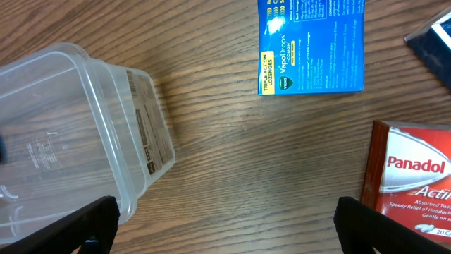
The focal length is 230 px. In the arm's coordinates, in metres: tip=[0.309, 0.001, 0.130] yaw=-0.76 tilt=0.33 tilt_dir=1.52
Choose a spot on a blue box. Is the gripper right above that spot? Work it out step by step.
Blue box: at (312, 61)
Spot straight below the gripper: (255, 137)
Gap right in the image ≈ 0.045 m
Gap up in the image ≈ 0.070 m
Image right, in the arm's axes = (cos(yaw), sin(yaw)) = (cos(-0.76), sin(-0.76)) = (0.725, -0.689)
Image up, in the arm's axes = (-sin(yaw), cos(yaw)) = (0.689, 0.725)
Move = gap right × image right + gap up × image up = 0.045 × (0.725, -0.689) + 0.070 × (0.689, 0.725) = (0.081, 0.020) m
Goal = tip + move = (0.309, 0.001) + (0.081, 0.020) = (0.390, 0.021) m
Length of the move = √(0.081² + 0.020²) = 0.083 m
Lined up (within 0.02 m)? 0.083 ≥ 0.02, so no
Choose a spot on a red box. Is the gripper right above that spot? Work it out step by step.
Red box: at (406, 191)
Spot straight below the gripper: (255, 137)
Gap right in the image ≈ 0.121 m
Gap up in the image ≈ -0.029 m
Image right, in the arm's axes = (cos(yaw), sin(yaw)) = (cos(-0.76), sin(-0.76)) = (0.725, -0.689)
Image up, in the arm's axes = (-sin(yaw), cos(yaw)) = (0.689, 0.725)
Move = gap right × image right + gap up × image up = 0.121 × (0.725, -0.689) + (-0.029) × (0.689, 0.725) = (0.068, -0.104) m
Goal = tip + move = (0.309, 0.001) + (0.068, -0.104) = (0.377, -0.103) m
Length of the move = √(0.068² + (-0.104)²) = 0.124 m
Lined up (within 0.02 m)? 0.124 ≥ 0.02, so no
